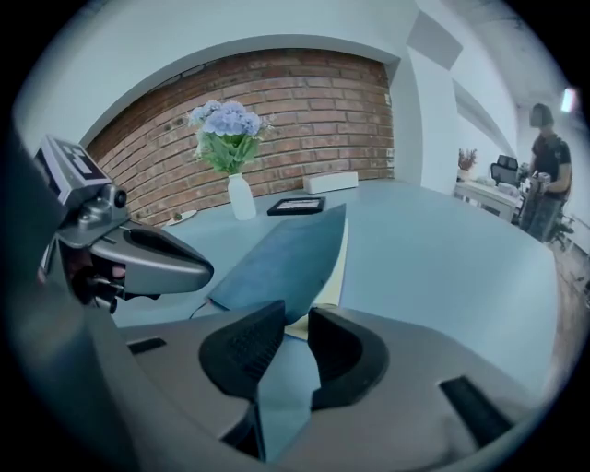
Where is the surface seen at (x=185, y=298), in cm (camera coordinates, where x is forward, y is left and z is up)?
(15.6, 15.3, -8.9)

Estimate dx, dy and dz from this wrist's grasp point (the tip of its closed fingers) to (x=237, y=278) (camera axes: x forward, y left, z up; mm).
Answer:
(71, 72, -7)

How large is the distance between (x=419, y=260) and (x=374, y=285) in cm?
8.7

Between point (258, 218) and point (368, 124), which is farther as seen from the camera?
point (368, 124)

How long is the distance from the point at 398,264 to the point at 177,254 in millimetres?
260

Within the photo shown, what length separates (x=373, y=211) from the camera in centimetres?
31.1

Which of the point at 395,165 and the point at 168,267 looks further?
the point at 395,165

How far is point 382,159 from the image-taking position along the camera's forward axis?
63.3 cm

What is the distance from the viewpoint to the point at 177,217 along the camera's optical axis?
508mm

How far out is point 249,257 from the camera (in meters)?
0.22

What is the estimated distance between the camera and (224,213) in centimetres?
48.7

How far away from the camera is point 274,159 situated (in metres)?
0.57

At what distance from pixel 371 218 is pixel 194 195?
2.407 ft

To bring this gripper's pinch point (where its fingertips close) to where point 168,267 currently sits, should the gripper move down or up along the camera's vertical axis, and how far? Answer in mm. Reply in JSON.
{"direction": "up", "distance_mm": 28}

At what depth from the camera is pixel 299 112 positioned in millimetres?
492

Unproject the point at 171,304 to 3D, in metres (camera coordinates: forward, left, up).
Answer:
(0.145, 0.172, -0.098)

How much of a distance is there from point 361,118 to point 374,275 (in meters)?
0.76

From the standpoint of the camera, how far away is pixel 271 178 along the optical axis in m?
0.61

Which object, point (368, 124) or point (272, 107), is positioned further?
point (368, 124)

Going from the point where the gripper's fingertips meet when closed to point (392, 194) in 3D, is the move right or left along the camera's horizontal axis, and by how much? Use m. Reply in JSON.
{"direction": "right", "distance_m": 0.346}

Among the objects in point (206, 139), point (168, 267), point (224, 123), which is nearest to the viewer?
point (168, 267)

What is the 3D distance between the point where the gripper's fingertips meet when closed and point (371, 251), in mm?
150

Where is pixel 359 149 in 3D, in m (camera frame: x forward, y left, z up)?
(0.600, -0.326, 0.428)

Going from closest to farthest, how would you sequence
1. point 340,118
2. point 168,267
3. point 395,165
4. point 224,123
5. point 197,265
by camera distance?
point 168,267 < point 197,265 < point 224,123 < point 340,118 < point 395,165

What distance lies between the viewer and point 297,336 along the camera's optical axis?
111 mm

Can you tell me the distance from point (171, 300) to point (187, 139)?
676mm

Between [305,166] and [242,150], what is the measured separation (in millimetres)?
384
